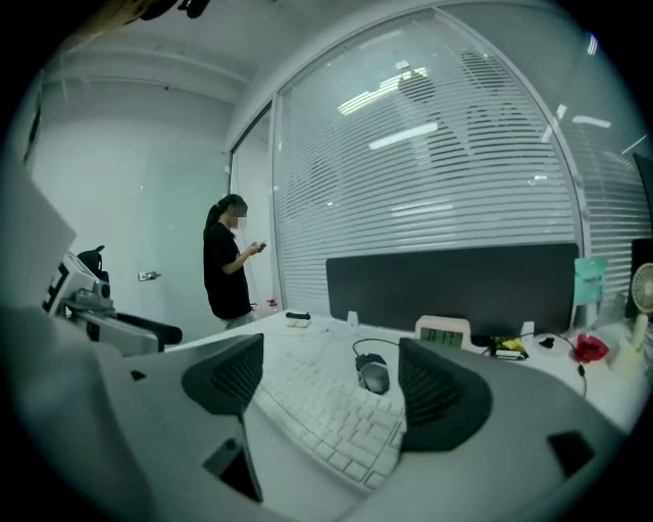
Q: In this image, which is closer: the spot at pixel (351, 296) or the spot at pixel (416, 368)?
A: the spot at pixel (416, 368)
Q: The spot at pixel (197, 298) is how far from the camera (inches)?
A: 47.6 inches
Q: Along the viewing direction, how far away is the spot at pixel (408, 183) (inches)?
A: 17.2 inches
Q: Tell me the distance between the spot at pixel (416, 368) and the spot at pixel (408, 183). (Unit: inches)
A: 20.9 inches
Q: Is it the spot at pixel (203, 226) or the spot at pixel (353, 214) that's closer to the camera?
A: the spot at pixel (353, 214)
